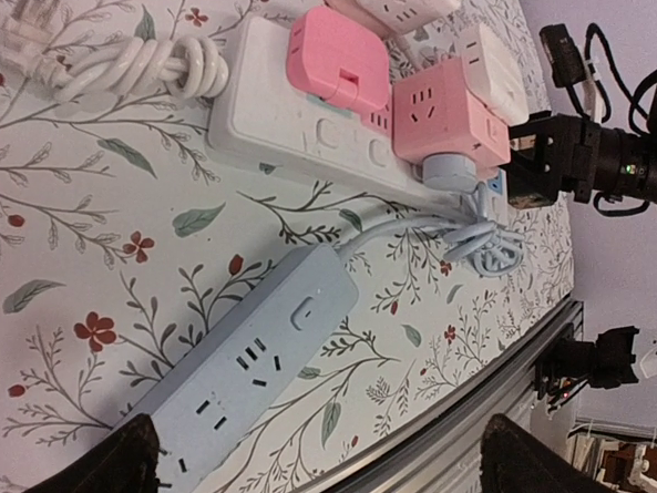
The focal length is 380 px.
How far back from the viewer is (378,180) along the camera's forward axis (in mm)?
233

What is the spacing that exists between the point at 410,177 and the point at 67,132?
0.211 m

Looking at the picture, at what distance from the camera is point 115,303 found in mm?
158

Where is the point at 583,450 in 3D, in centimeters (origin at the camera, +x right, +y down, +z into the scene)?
(72.0, 56.9, 78.8)

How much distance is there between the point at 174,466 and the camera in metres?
0.143

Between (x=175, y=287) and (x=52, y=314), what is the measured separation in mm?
64

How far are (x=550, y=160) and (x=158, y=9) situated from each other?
0.286m

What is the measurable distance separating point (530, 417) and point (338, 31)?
1.785 feet

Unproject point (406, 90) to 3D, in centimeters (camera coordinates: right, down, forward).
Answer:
(5.3, -10.6, 23.8)

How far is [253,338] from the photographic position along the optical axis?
0.174 metres

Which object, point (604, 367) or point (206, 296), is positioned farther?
point (604, 367)

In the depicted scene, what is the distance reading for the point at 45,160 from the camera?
0.138 m

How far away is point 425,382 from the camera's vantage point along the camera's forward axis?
0.995 ft

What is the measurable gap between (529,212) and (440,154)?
0.323 meters

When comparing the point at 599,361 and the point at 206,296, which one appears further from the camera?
the point at 599,361

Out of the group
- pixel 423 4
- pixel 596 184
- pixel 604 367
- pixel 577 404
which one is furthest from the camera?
pixel 577 404

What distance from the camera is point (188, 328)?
0.595ft

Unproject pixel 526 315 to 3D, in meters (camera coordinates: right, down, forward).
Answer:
(0.267, 0.092, 0.455)

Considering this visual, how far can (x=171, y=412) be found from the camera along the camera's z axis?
14.5 cm

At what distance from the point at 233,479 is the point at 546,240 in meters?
0.539

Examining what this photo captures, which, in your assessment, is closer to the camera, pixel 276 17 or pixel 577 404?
pixel 276 17

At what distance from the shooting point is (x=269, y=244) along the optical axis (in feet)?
0.707

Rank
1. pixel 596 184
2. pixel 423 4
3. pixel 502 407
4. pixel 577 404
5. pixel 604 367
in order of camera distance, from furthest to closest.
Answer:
pixel 577 404
pixel 604 367
pixel 502 407
pixel 596 184
pixel 423 4
